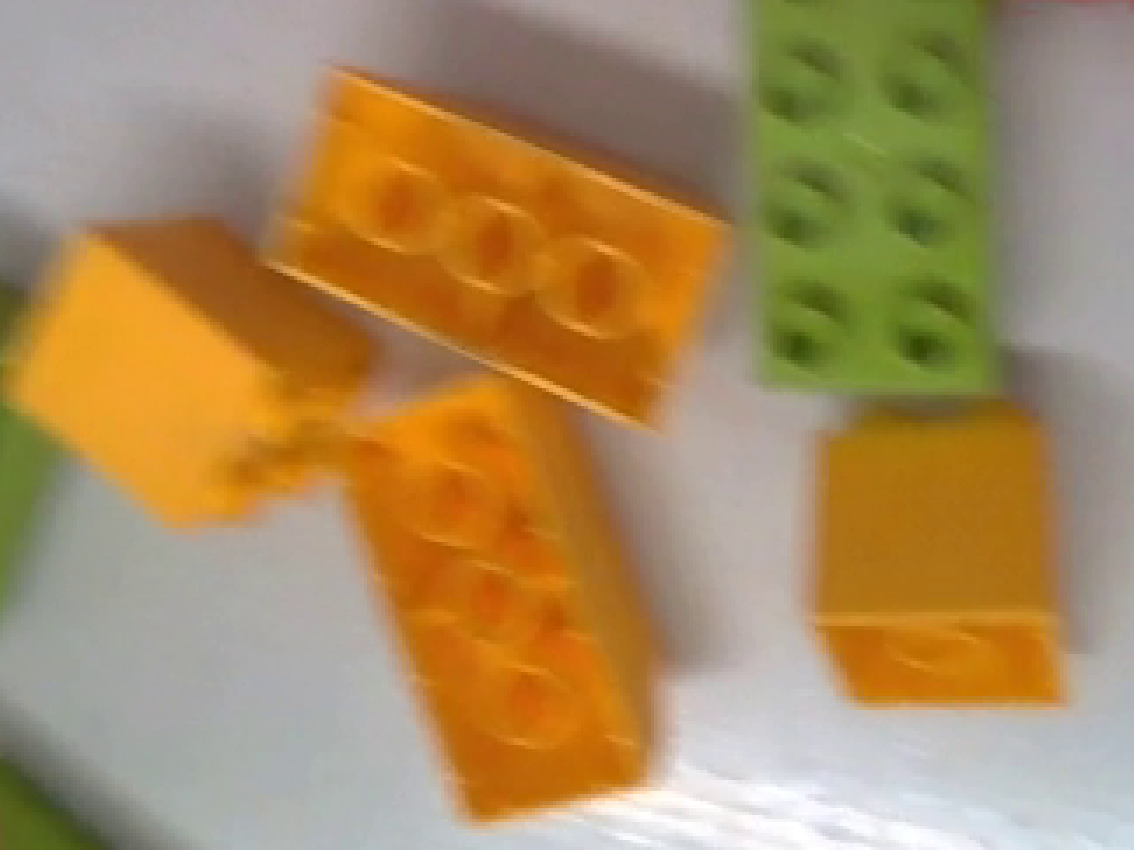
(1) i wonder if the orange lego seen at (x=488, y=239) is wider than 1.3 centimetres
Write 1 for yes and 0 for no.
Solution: 1
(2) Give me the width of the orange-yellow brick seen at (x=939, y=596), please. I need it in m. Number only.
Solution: 0.030
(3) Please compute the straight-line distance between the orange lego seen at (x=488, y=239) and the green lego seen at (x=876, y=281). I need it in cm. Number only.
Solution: 5.5
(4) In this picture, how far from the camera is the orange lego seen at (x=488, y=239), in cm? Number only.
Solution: 19.6
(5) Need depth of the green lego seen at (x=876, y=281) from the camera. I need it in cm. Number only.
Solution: 18.2
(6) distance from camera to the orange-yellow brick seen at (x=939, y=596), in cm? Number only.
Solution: 17.4
